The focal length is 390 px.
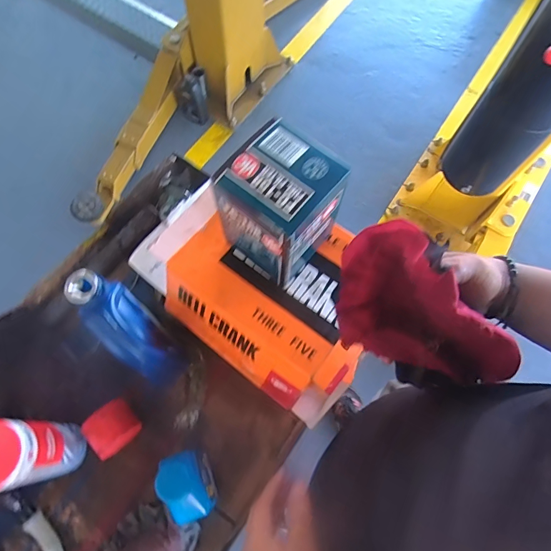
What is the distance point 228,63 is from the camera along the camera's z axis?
5.421 ft

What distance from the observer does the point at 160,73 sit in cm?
155.6

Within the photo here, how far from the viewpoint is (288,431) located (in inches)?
22.64

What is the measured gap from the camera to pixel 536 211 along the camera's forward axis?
1.678m

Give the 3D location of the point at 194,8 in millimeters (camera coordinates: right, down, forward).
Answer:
(-300, -992, 1462)

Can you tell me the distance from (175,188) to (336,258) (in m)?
0.346

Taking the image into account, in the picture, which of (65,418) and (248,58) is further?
(248,58)

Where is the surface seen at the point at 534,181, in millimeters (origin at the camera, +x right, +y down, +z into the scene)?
(922, -335, 1402)

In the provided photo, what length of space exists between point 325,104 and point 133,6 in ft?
3.648

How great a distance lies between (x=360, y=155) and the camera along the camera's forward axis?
166.3 cm

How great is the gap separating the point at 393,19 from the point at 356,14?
18.7 cm

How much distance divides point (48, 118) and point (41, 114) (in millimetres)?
34

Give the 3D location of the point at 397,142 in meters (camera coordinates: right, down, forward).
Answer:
(0.523, -0.575, 1.696)

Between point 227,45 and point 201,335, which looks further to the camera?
point 227,45

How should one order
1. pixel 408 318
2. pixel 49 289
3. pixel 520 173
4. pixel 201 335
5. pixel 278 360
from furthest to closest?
pixel 520 173 > pixel 49 289 > pixel 201 335 > pixel 278 360 > pixel 408 318

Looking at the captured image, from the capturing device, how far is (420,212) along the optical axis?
1.593 meters

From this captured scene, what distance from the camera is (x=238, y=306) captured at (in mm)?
491

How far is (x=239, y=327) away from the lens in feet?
1.629

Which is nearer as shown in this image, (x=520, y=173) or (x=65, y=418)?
(x=65, y=418)

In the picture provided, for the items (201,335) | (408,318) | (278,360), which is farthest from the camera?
(201,335)

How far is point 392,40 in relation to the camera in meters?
1.895

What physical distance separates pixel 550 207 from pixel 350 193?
898 mm

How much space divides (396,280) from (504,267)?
10.6 cm
